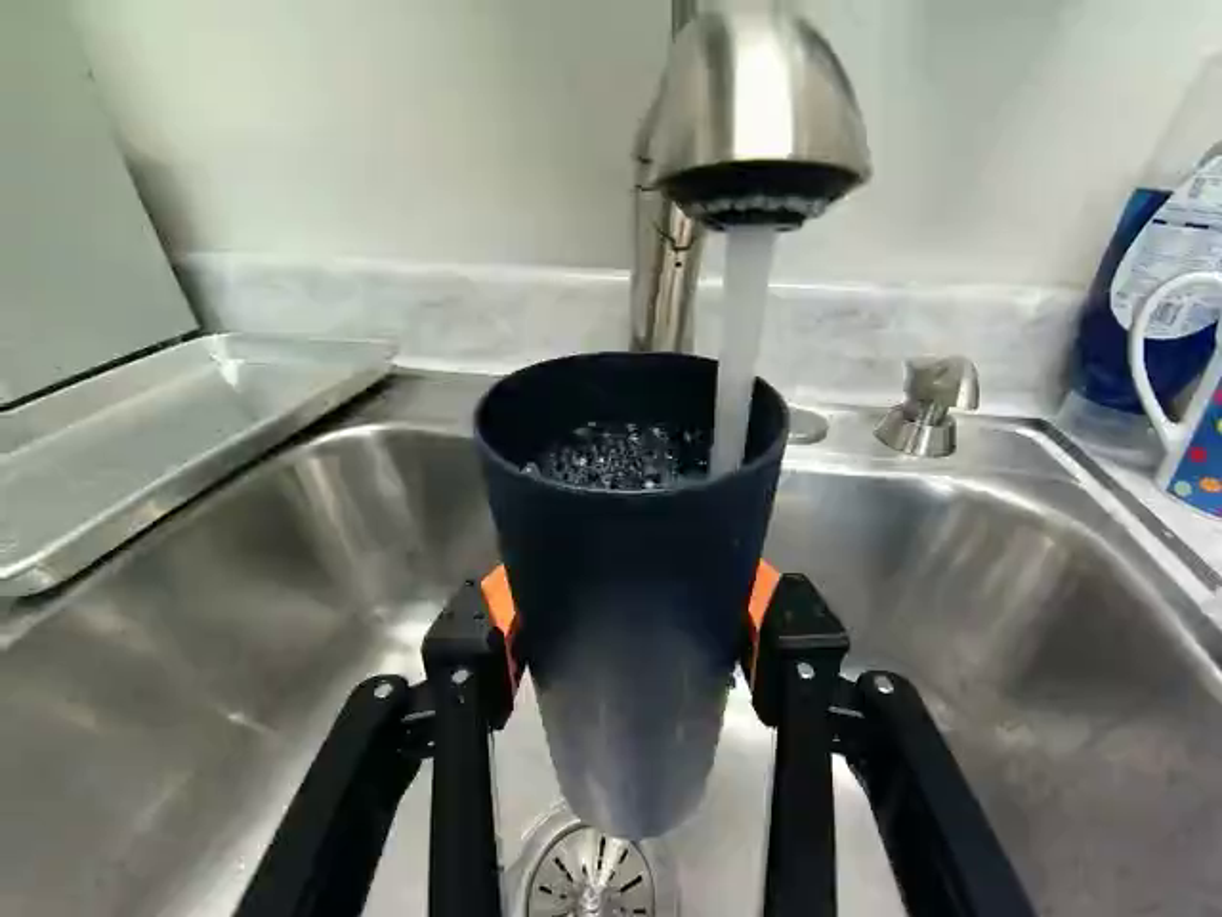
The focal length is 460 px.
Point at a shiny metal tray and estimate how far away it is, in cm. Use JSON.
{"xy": [191, 478], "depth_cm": 26.5}
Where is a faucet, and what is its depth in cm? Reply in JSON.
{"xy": [764, 106], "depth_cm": 9.8}
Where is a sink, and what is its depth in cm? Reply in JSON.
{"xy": [991, 554], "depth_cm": 30.0}
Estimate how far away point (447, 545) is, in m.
0.413
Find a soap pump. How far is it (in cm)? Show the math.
Location: (930, 404)
Endpoints: (910, 453), (954, 356)
Size in pixels = √((954 - 910)² + (453 - 356)²) = 107 px
True size ≈ 7.3 cm
Depth = focal length × true size / size in pixels = 460 × 7.3 / 107 = 31.4 cm
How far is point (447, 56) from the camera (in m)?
0.354
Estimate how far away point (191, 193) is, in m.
0.450
